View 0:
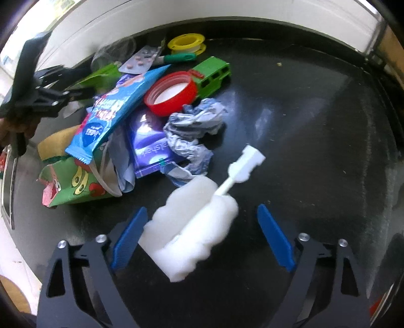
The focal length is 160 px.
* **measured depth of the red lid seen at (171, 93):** 0.131 m
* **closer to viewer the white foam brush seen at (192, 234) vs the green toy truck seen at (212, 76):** the white foam brush
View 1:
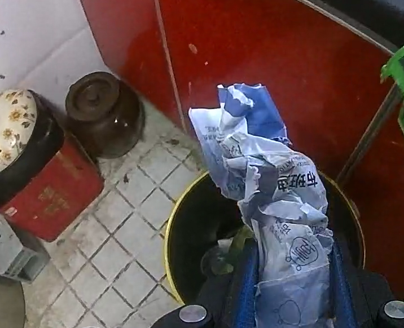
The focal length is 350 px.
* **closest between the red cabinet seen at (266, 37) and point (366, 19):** point (366, 19)
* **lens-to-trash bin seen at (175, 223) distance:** 0.430 m
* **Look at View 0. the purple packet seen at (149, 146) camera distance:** 0.127 m
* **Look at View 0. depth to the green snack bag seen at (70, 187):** 0.113 m
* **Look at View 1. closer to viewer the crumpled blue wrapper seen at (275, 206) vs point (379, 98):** the crumpled blue wrapper seen at (275, 206)
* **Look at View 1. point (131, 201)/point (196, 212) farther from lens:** point (131, 201)
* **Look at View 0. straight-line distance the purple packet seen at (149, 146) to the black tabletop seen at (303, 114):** 0.164 m
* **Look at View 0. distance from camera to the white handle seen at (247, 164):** 0.121 m
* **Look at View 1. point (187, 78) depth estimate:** 0.648 m
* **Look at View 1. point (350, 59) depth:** 0.309 m
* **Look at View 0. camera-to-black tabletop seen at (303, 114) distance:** 0.140 m
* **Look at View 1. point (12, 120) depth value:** 0.716 m
